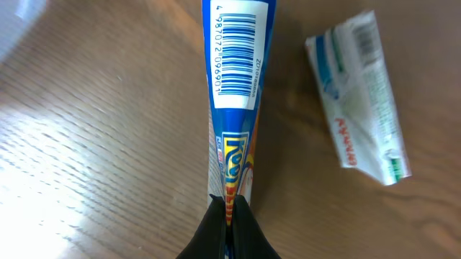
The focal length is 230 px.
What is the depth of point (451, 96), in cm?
24.3
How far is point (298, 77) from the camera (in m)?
0.199
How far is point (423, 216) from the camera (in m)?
0.251
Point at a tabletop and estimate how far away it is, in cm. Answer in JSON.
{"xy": [108, 165], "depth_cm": 17.1}
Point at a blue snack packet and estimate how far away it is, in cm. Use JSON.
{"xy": [235, 93], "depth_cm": 8.6}
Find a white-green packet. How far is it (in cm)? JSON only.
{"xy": [358, 101], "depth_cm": 16.3}
